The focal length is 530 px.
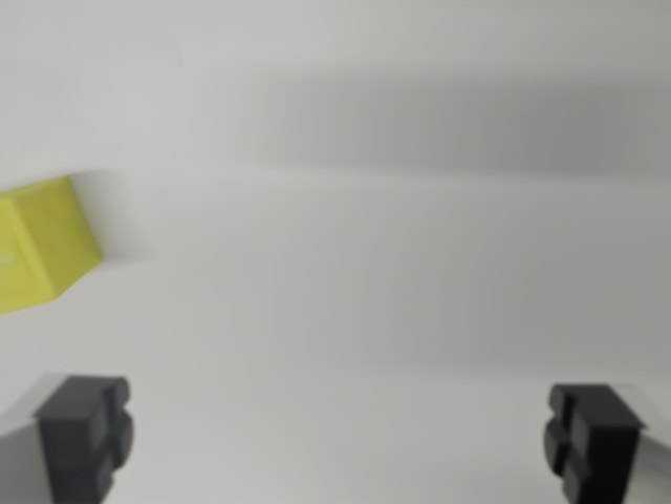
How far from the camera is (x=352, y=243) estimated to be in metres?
0.304

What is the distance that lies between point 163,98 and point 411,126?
133 millimetres

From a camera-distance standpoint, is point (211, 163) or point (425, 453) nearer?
point (211, 163)

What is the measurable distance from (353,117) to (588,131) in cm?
12.4

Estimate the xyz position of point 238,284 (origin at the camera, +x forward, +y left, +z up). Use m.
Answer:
(0.313, 0.062, -0.018)

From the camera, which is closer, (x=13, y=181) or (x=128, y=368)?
(x=13, y=181)

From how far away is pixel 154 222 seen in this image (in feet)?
0.997

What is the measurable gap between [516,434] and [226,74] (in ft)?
0.903

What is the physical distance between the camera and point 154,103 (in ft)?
0.933

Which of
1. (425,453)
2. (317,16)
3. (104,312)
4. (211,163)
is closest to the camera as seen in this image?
(317,16)

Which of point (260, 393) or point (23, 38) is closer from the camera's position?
point (23, 38)

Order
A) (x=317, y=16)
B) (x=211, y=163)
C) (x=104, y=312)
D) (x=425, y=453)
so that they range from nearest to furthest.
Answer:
(x=317, y=16), (x=211, y=163), (x=104, y=312), (x=425, y=453)

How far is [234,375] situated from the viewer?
1.089 feet

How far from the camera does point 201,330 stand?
323 mm

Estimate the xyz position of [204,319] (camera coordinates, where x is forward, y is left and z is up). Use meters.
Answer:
(0.321, 0.084, -0.040)

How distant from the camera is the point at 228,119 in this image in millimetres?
285

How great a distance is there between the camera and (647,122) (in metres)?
0.280

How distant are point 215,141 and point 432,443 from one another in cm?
22.9

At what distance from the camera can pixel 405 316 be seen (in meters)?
0.316

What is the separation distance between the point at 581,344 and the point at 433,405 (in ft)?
0.315

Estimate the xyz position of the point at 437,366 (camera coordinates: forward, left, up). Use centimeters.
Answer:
(32.6, -5.8, -6.9)

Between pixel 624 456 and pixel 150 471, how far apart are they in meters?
0.338

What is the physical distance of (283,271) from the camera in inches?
12.22
